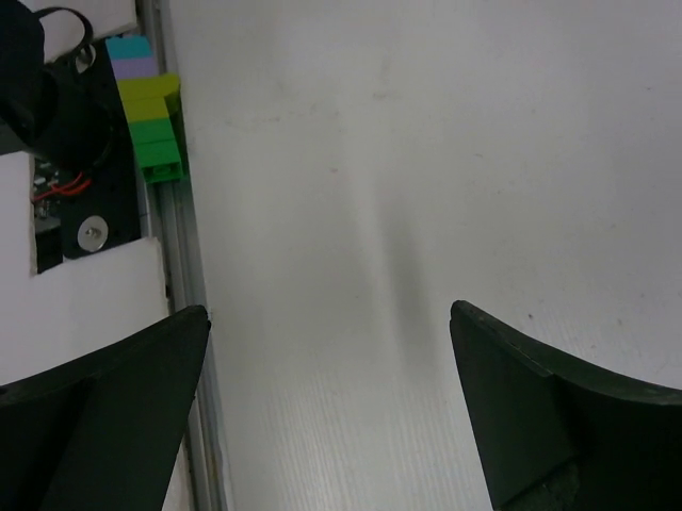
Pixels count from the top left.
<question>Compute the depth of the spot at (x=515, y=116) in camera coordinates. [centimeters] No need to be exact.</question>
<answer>Roughly 28 centimeters.</answer>
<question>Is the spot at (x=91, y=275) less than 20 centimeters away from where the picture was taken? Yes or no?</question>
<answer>No.</answer>
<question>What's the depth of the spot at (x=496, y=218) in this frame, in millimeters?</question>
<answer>Roughly 269 millimeters from the viewpoint.</answer>
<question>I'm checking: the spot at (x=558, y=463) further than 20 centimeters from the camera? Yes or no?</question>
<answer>No.</answer>
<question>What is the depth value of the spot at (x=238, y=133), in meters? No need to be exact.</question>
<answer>0.33 meters.</answer>
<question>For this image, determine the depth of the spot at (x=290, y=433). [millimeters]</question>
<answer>Close to 278 millimeters.</answer>
